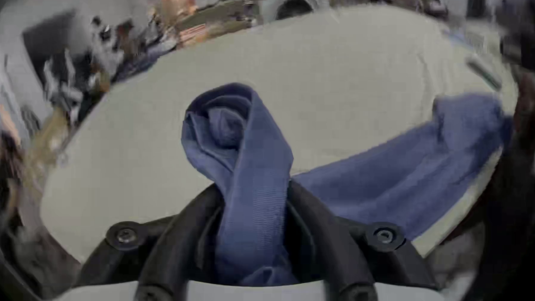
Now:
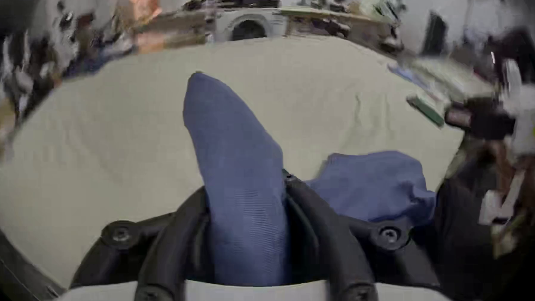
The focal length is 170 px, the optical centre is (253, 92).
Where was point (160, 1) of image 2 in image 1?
out of view
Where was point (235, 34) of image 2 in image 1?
[280, 14]
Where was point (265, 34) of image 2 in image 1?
[311, 9]
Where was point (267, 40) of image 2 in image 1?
[313, 15]
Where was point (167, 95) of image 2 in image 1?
[229, 77]
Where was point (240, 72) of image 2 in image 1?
[299, 47]
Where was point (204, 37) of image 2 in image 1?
[248, 22]
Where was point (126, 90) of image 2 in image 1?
[184, 79]
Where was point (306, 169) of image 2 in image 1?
[390, 134]
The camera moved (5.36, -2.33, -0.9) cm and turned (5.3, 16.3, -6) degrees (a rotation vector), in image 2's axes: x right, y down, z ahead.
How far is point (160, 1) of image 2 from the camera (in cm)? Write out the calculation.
In image 1: out of view, so can't triangulate
Depth ≈ 479.4 cm
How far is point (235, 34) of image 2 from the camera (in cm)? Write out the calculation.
In image 1: (280, 14)
Lens distortion: too large to triangulate
Depth ≈ 145.8 cm
